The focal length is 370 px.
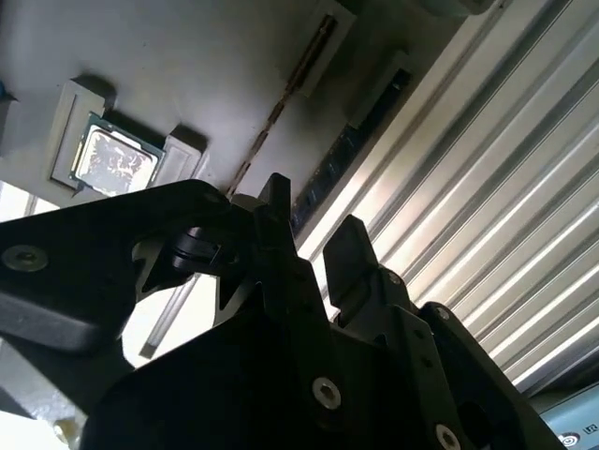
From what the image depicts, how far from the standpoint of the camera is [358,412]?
0.217 feet

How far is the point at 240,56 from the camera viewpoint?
6.52 inches

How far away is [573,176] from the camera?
0.205 meters

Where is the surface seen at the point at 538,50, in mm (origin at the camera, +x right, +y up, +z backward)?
(114, 82, -173)

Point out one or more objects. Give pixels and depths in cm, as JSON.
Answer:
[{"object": "dark strip", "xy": [350, 149], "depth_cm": 17.1}]

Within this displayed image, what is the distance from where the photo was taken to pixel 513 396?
88 millimetres

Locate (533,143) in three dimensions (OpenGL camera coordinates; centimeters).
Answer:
(12.5, 4.3, -19.5)

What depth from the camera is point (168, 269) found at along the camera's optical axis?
0.097 m

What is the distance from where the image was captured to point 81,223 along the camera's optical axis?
0.262ft

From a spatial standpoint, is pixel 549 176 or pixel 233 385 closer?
pixel 233 385

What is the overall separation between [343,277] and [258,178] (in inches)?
3.30

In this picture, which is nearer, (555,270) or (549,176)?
(549,176)

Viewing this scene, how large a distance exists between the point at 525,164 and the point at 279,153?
0.135 metres

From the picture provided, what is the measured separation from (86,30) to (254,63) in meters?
0.073

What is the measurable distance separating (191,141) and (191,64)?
3.5cm

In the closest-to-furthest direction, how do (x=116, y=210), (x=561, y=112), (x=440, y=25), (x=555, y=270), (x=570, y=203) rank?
(x=116, y=210), (x=440, y=25), (x=561, y=112), (x=570, y=203), (x=555, y=270)

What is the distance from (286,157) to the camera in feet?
0.619

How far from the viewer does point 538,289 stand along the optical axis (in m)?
0.243
